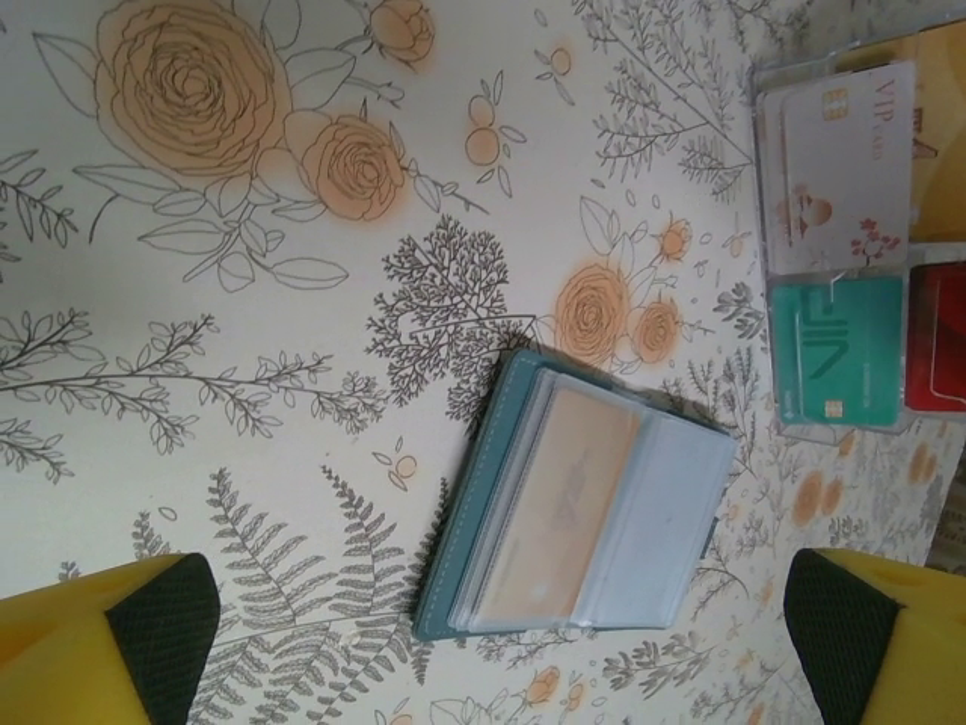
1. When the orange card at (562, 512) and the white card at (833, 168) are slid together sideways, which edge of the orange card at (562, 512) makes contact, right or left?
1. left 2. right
2
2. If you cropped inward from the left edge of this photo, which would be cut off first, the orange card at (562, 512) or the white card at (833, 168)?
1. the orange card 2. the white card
1
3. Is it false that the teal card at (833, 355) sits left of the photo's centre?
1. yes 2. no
1
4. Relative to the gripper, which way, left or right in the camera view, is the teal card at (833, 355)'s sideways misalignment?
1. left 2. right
2
